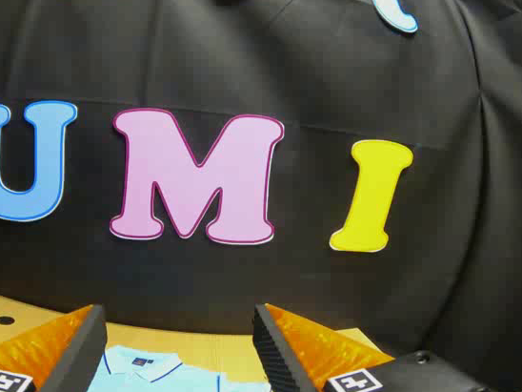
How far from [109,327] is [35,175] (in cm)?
48.7

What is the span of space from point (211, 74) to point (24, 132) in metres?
0.454

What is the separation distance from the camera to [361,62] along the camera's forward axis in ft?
2.152

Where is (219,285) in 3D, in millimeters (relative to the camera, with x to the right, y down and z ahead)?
(-89, 244, 703)

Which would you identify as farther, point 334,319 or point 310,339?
point 334,319

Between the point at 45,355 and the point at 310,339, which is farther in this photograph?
the point at 310,339

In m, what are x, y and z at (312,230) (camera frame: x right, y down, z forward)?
(0.124, 0.090, 0.708)

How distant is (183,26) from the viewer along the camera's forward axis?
56.2 centimetres

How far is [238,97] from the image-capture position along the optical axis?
61.7 cm

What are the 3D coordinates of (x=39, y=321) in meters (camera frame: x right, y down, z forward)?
(-0.541, 0.397, 0.582)

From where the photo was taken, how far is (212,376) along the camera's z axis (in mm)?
541

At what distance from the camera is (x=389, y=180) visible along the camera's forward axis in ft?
2.338

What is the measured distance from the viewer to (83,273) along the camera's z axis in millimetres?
635

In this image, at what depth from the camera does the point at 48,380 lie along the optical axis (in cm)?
6.2

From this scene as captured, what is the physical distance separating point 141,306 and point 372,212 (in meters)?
0.629

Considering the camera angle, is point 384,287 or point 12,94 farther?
point 384,287

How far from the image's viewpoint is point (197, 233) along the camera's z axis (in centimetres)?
65.5

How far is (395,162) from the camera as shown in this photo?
706 millimetres

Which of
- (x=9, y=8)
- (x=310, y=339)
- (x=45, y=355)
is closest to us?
(x=45, y=355)

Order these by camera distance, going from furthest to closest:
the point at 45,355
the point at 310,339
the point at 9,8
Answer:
the point at 9,8, the point at 310,339, the point at 45,355

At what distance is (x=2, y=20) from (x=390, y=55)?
3.329 ft

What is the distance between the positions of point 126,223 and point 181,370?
0.392 meters

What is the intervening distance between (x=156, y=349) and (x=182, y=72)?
0.723 m
